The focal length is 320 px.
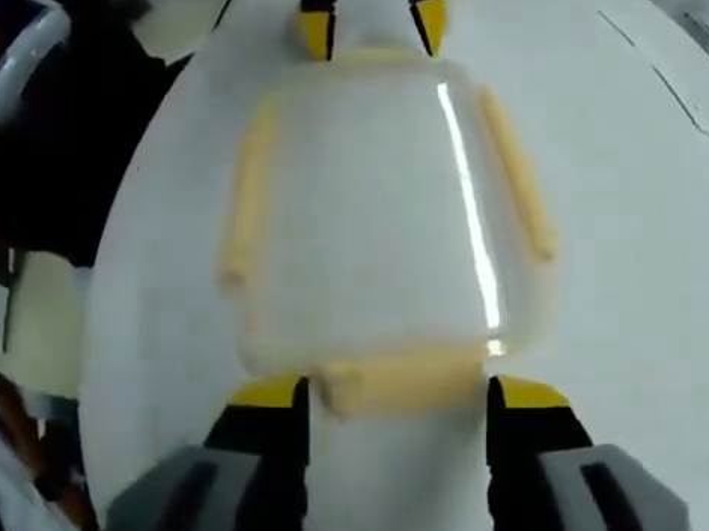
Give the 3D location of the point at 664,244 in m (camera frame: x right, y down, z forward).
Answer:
(0.200, -0.009, 0.132)

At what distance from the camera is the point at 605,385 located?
0.364 ft

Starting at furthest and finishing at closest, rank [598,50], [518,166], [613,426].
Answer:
1. [598,50]
2. [518,166]
3. [613,426]

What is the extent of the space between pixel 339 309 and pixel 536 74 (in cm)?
24.1

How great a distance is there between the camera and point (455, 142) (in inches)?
6.61

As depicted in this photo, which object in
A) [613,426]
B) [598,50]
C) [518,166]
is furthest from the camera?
[598,50]

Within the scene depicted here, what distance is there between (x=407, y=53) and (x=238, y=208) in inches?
6.97

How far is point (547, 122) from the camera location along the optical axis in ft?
0.57

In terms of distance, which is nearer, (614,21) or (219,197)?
(219,197)

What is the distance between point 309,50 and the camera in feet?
0.72

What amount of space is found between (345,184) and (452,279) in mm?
73

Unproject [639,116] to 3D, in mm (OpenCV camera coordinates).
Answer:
(255, -133, 176)

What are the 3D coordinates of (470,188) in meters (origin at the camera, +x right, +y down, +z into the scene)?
(0.060, -0.040, 0.155)

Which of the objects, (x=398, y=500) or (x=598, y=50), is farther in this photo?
(x=598, y=50)

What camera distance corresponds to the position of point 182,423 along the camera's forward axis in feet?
0.41

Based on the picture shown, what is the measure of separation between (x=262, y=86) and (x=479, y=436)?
25.6cm

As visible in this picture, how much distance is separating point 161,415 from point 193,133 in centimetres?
18.1

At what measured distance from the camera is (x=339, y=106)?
18.5cm

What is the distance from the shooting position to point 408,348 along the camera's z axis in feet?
0.42

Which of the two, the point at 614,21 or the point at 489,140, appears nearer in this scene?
the point at 489,140

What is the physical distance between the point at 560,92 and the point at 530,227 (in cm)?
14.6

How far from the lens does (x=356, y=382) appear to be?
0.413 ft

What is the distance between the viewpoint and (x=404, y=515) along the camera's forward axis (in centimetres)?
10.3
